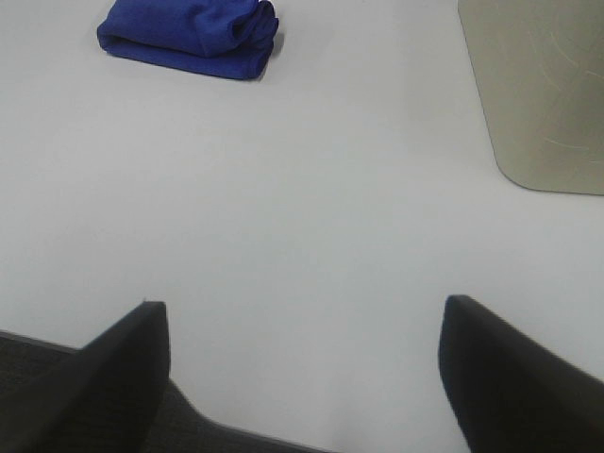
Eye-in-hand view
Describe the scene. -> A folded dark blue cloth lies on a plain white surface near the top left. Part of a beige or tan object shows at the top right. Two dark gripper fingers reach in from the bottom edge, with a dark area below the edge of the surface.
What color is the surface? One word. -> White
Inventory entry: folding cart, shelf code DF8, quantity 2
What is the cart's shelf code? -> The cart's shelf code is DF8.
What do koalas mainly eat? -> Eucalyptus leaves
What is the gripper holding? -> The gripper isn't holding anything.
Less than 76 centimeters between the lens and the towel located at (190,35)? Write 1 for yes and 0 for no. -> 1
